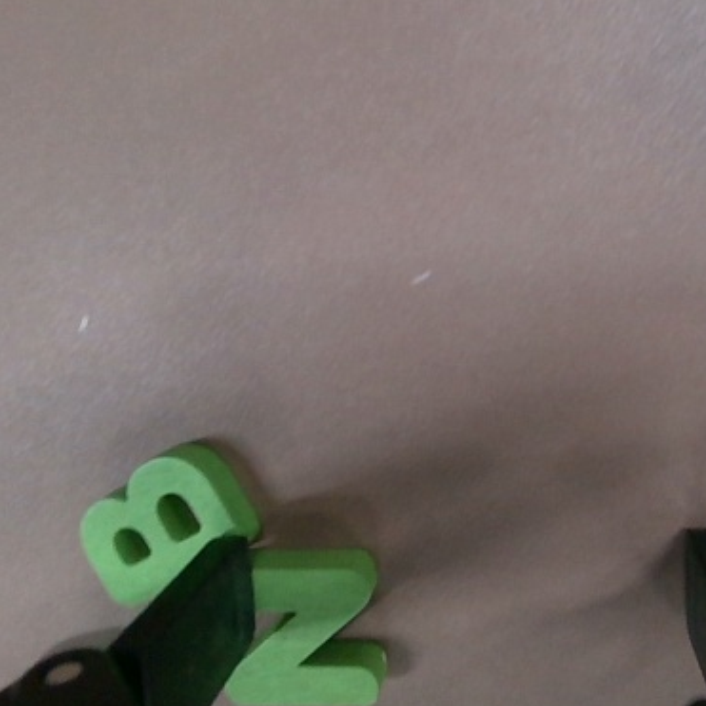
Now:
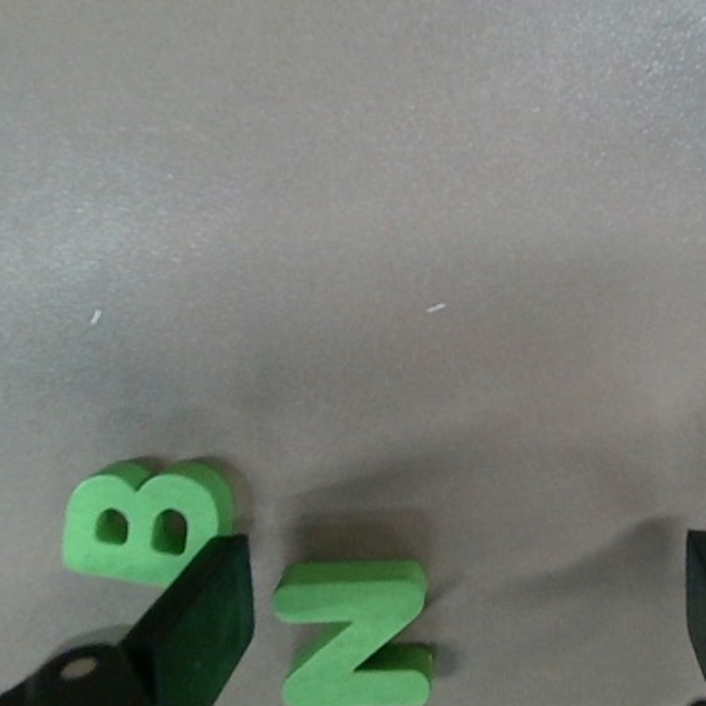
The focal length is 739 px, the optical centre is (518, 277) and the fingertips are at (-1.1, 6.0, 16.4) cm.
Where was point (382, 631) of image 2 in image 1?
[327, 623]
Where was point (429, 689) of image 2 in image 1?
[378, 688]
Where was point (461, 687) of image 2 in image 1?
[416, 690]
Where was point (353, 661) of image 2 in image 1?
[297, 655]
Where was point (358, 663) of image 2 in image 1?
[303, 657]
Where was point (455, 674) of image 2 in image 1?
[410, 675]
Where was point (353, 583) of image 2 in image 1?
[296, 571]
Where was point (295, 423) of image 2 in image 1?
[292, 415]
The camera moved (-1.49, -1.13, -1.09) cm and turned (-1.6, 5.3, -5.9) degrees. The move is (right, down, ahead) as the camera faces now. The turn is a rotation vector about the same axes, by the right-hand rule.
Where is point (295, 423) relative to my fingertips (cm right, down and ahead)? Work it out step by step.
Same point in image 1: (292, 415)
Lens distortion: small
Without the rotation = (292, 415) rotated by (1.6, -5.3, 5.9) degrees = (204, 370)
Parallax in x = 204 - 295 = -91 px
Pixels from centre = 204 - 518 = -314 px
Depth = (focal length * move right - pixels from centre * move ahead) / parallax = (739 * (-1.49) - (-314) * (-1.09)) / (-91) = (-1101.11 - 342.26) / (-91) = -1443.37 / (-91) = 15.9 cm
Right of the camera = (x - centre x) * depth / focal length = (295 - 518) * 15.9 / 739 = -4.8 cm
Down from the camera = (y - centre y) * depth / focal length = (423 - 277) * 15.9 / 739 = 3.1 cm
Offset = (right, down, depth) - fingertips = (-4.8, 3.1, 15.9) - (-1.1, 6.0, 16.4) = (-3.7, -2.9, -0.5) cm
Between the fingers? no
